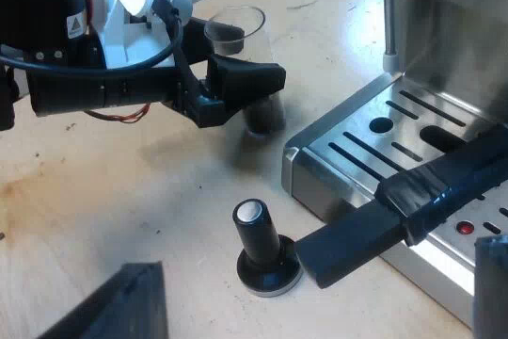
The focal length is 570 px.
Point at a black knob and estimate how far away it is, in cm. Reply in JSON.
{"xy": [268, 267], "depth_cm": 41.8}
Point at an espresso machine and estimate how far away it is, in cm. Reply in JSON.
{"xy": [437, 112], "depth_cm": 44.7}
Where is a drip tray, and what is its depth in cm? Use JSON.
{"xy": [393, 126], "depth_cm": 44.5}
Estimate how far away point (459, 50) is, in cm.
41.6
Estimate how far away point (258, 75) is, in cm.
45.6
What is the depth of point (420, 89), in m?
0.469
